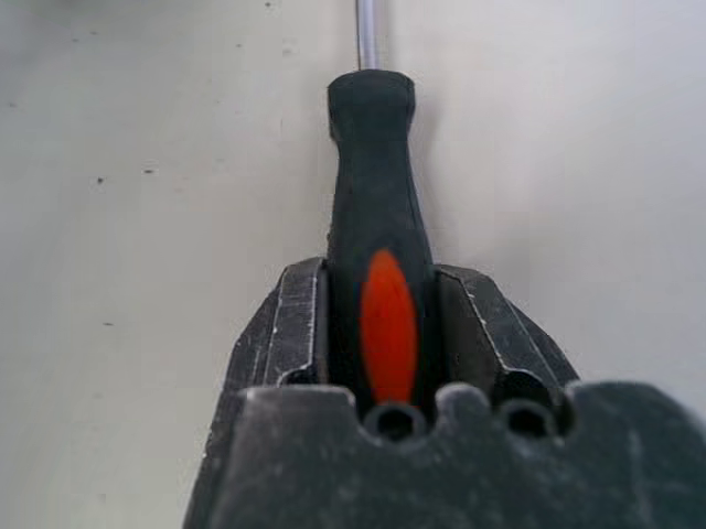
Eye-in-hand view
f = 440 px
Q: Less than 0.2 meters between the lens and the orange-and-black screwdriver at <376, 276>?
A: yes
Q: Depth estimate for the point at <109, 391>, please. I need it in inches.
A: It's 3.9 inches away.
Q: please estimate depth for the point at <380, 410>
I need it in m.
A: 0.060 meters from the camera.
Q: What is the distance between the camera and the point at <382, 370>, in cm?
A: It's roughly 8.0 centimeters from the lens.
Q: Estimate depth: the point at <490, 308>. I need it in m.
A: 0.075 meters.
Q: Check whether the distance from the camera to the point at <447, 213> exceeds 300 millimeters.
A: no
